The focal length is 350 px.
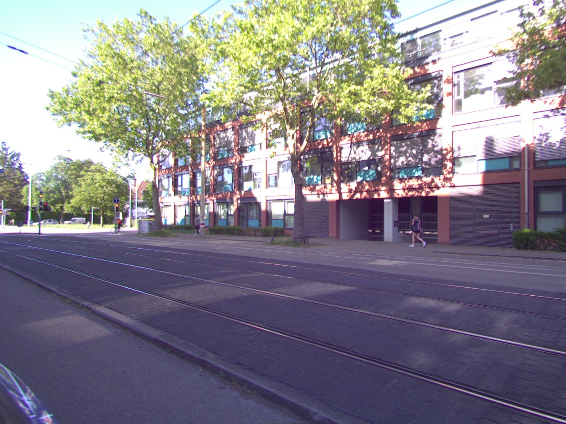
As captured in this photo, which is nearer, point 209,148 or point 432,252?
point 432,252

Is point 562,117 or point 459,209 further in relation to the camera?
point 459,209

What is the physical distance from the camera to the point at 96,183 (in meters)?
51.0

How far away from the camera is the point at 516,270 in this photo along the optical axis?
9927mm

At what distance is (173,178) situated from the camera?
3994 cm

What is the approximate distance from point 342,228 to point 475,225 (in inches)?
355

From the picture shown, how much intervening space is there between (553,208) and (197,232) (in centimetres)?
2729

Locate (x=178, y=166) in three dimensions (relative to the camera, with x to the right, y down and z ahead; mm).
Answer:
(-11541, -4939, 39658)

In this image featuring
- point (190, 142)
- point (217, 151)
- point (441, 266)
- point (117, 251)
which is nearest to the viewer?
point (441, 266)

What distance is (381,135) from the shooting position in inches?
866

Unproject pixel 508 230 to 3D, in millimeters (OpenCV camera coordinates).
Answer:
(11247, 914, 17136)

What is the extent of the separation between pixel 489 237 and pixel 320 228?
36.1 ft

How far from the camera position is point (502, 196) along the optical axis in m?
17.3

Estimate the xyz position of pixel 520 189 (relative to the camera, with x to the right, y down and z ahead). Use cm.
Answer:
(1163, -108, 1681)

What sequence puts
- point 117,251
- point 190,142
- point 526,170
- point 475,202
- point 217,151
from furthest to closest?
point 217,151 → point 190,142 → point 475,202 → point 526,170 → point 117,251

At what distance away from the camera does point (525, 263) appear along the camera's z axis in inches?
459

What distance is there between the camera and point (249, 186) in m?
31.2

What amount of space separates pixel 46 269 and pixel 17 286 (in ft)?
6.19

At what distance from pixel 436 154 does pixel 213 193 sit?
21.6 m

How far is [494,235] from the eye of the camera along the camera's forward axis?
1758 centimetres

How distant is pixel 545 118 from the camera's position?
1620cm

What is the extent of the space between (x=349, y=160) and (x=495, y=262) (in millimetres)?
13058
